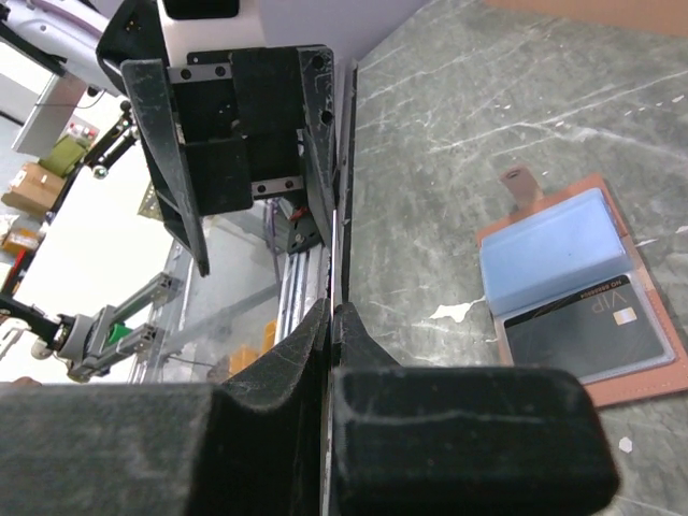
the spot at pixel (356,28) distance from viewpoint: 70.0 cm
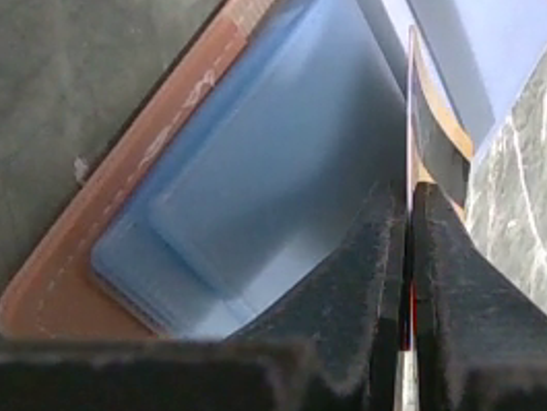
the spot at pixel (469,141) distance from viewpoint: 20.8 cm
